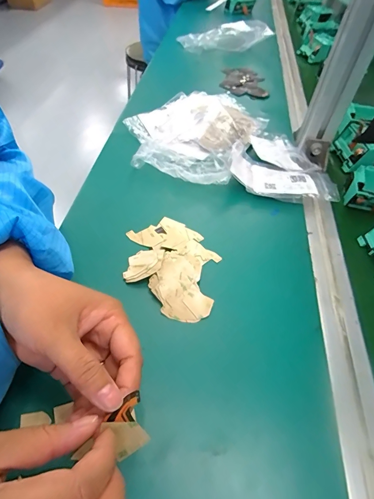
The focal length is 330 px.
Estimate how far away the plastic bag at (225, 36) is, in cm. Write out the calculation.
Edge pixels: (183, 48), (272, 30)
Physical span: about 22.4 cm
Span in the image = sqrt((272 - 183)^2 + (48 - 30)^2) = 91 px
Distance from the camera = focal length * physical span / span in the image = 330 * 22.4 / 91 = 81.2 cm
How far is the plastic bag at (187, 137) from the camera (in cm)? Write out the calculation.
Edge pixels: (123, 121), (267, 121)
Physical span: about 23.4 cm
Span in the image = 267 - 123 = 144 px
Distance from the camera = focal length * physical span / span in the image = 330 * 23.4 / 144 = 53.6 cm
